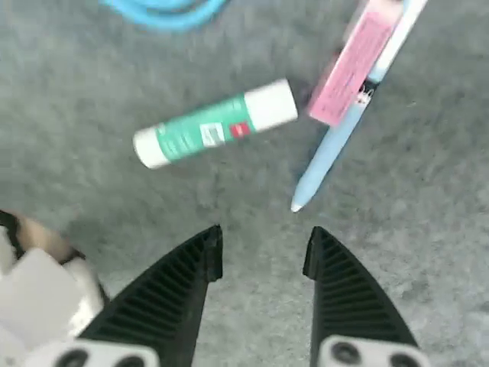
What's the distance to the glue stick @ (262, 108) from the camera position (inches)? ~6.5 in.
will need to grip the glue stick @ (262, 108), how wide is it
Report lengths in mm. ~19 mm.
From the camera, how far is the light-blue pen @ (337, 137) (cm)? ~18.0 cm.
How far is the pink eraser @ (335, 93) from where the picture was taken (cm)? ~16.5 cm.
